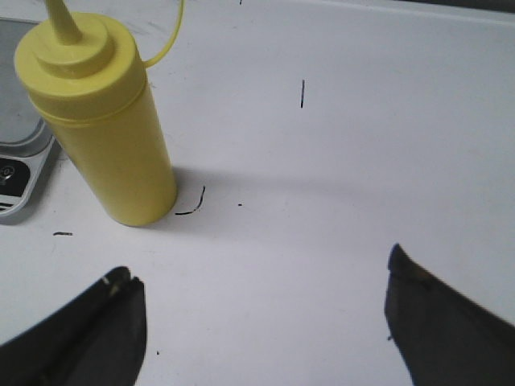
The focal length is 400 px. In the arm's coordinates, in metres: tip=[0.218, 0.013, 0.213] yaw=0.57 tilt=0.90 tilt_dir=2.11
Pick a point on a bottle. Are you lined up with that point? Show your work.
Bottle: at (79, 64)
Spot straight below the gripper: (258, 371)
Gap right in the picture ~ -0.087 m
Gap up in the picture ~ 0.119 m
Picture right, in the arm's axes = (cos(yaw), sin(yaw)) = (cos(0.57), sin(0.57)) = (0.842, 0.540)
Picture up, in the arm's axes = (-sin(yaw), cos(yaw)) = (-0.540, 0.842)
Move = gap right * picture right + gap up * picture up = -0.087 * (0.842, 0.540) + 0.119 * (-0.540, 0.842) = (-0.138, 0.053) m
New position = tip + move = (0.218, 0.013) + (-0.138, 0.053) = (0.080, 0.066) m
Length of the move = sqrt((-0.138)**2 + 0.053**2) = 0.148 m
Lined up (within 0.02 m)? 0.148 >= 0.02, so no
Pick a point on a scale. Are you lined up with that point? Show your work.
Scale: at (26, 137)
Spot straight below the gripper: (258, 371)
Gap right in the picture ~ -0.190 m
Gap up in the picture ~ 0.174 m
Picture right, in the arm's axes = (cos(yaw), sin(yaw)) = (cos(0.57), sin(0.57)) = (0.842, 0.540)
Picture up, in the arm's axes = (-sin(yaw), cos(yaw)) = (-0.540, 0.842)
Move = gap right * picture right + gap up * picture up = -0.190 * (0.842, 0.540) + 0.174 * (-0.540, 0.842) = (-0.254, 0.044) m
New position = tip + move = (0.218, 0.013) + (-0.254, 0.044) = (-0.036, 0.057) m
Length of the move = sqrt((-0.254)**2 + 0.044**2) = 0.258 m
Lined up (within 0.02 m)? 0.258 >= 0.02, so no
